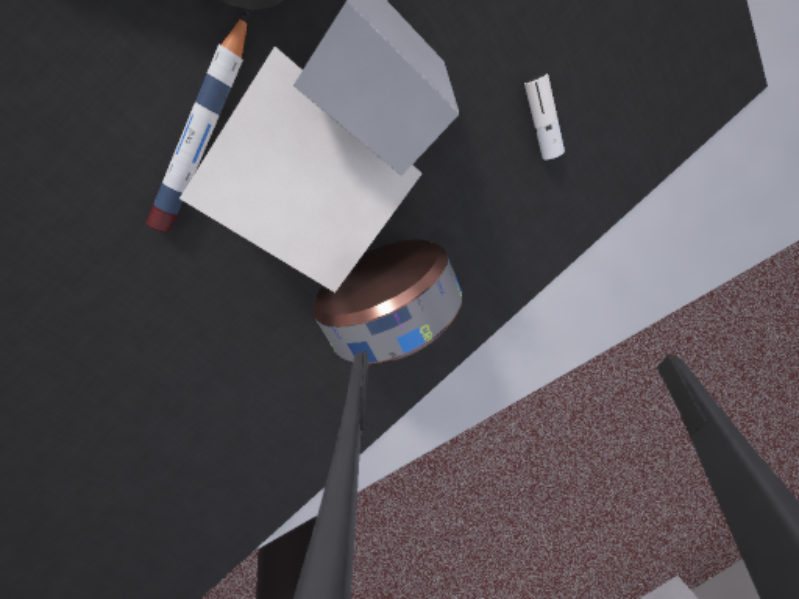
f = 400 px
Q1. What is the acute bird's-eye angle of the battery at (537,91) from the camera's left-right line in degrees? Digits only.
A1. 66

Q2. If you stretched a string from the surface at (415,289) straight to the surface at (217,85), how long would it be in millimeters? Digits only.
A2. 144

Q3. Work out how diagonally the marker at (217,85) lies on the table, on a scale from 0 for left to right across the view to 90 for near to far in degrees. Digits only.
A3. 59

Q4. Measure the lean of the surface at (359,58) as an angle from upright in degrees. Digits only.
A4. 65

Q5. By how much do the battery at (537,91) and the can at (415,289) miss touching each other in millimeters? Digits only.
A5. 101

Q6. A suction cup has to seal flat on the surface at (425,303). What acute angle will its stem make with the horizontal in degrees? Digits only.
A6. 70

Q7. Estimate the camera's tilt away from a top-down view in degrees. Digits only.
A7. 28

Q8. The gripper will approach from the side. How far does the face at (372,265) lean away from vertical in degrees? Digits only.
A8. 0

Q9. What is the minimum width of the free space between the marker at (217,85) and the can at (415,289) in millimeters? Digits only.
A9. 89

